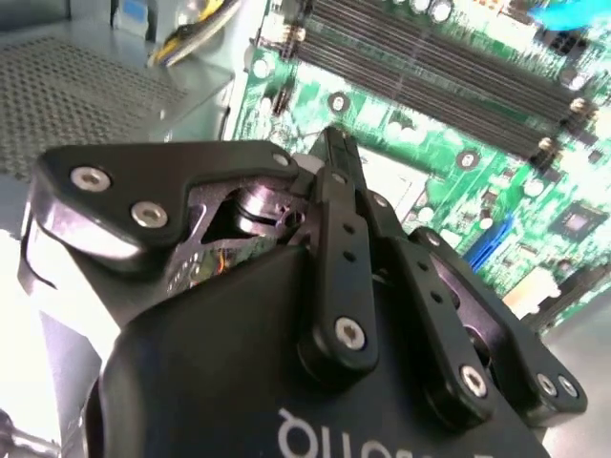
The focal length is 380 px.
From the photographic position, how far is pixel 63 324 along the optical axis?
131 mm

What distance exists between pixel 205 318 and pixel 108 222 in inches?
1.00

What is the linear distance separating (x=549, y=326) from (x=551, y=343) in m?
0.017

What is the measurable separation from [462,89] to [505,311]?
11.6 cm

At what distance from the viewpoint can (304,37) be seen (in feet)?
0.586

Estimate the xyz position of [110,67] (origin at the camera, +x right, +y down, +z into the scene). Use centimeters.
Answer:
(-9.0, -7.5, 17.4)

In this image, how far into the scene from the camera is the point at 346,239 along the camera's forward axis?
0.095 m

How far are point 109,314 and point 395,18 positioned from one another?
0.165 m

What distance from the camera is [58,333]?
130 millimetres

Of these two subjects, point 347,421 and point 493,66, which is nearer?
point 347,421

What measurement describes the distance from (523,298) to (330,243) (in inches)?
7.80

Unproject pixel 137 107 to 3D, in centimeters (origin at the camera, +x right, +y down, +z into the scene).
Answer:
(-6.9, -5.0, 15.7)

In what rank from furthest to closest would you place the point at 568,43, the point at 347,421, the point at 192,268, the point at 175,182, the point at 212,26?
the point at 192,268 → the point at 212,26 → the point at 568,43 → the point at 175,182 → the point at 347,421

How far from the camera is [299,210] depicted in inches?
4.93

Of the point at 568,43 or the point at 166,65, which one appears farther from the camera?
the point at 166,65

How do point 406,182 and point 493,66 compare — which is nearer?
point 493,66

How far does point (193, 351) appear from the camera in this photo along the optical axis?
2.38 inches

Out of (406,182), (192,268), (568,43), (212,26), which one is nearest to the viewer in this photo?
(568,43)

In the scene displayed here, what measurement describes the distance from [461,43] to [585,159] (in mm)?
89

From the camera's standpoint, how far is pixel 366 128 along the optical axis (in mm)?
204

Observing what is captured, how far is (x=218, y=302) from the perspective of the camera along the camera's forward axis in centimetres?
7.1

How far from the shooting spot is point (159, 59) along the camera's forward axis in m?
0.190

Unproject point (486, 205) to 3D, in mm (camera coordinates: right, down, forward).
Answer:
(105, -13, 215)
